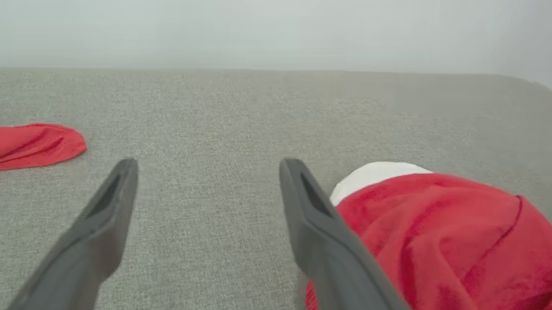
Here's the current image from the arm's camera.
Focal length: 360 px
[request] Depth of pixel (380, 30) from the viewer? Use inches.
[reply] 26.0 in.
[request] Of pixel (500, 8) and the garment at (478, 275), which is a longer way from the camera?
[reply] Pixel (500, 8).
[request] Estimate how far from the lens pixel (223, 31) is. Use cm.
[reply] 54.8 cm.
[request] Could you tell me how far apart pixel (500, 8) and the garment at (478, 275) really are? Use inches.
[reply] 26.1 in.
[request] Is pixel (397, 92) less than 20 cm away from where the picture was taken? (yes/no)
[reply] No.
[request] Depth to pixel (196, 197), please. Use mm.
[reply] 256 mm.
